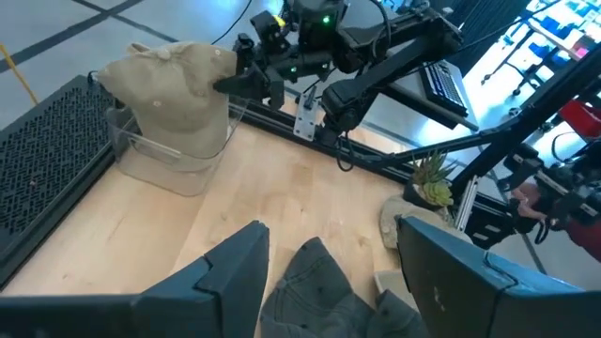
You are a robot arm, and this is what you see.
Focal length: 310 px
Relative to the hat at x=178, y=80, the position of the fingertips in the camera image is lower.
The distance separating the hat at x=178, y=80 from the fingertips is 39.7 cm.
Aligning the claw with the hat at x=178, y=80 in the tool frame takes 18.7 cm to the left and 3.2 cm up.
